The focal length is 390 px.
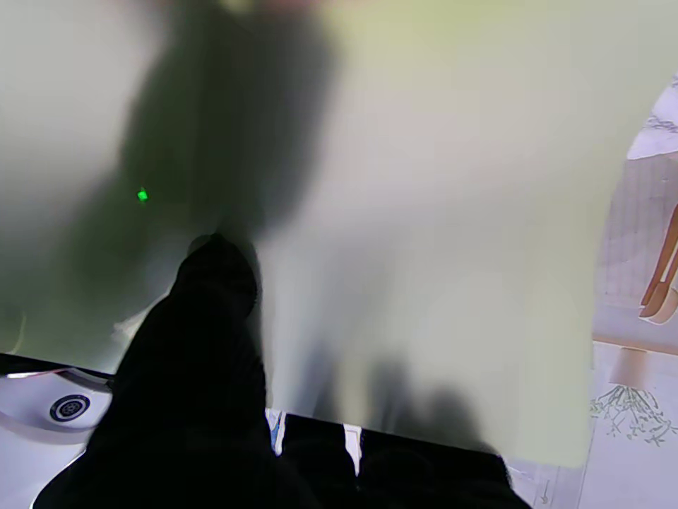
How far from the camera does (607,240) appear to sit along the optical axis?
21.13 inches

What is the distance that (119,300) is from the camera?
4.70 inches

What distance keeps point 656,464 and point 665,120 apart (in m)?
0.417

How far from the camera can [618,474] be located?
493mm

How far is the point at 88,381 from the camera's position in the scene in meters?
0.135

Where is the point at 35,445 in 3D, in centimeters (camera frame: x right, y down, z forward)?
(-11.2, 7.0, 13.1)

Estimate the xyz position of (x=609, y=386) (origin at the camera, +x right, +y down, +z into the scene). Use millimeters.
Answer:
(356, 174, 523)

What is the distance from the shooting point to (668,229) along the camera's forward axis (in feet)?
1.624

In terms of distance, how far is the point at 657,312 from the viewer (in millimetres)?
499

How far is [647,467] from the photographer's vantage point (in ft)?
1.558

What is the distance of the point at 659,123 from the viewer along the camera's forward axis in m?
0.297

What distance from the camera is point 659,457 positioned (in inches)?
18.53

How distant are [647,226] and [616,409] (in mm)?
237

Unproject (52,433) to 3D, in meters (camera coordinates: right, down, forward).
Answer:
(-0.107, 0.067, 0.133)

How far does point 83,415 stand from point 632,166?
629 millimetres
